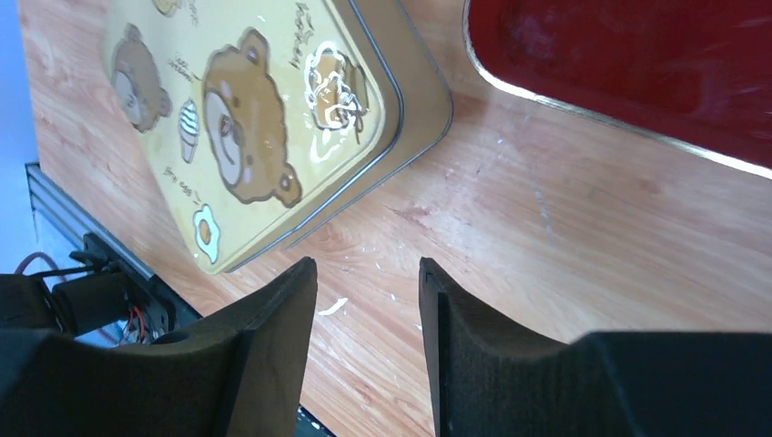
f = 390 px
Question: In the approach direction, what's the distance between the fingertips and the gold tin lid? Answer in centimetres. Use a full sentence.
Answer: For the fingertips to be even with the gold tin lid, the arm must advance 8.1 cm.

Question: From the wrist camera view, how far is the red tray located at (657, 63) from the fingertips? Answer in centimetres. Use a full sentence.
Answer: The gap between the jaw tips and the red tray is about 13.3 cm.

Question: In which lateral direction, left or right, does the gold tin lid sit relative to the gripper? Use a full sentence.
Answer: The side of the gripper that the gold tin lid is on is the left.

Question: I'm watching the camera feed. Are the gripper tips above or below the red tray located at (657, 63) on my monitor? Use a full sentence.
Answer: In the frame, the gripper tips are below the red tray located at (657, 63).

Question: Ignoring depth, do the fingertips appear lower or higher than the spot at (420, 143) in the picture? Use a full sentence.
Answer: In the picture, the fingertips appear lower than the spot at (420, 143).

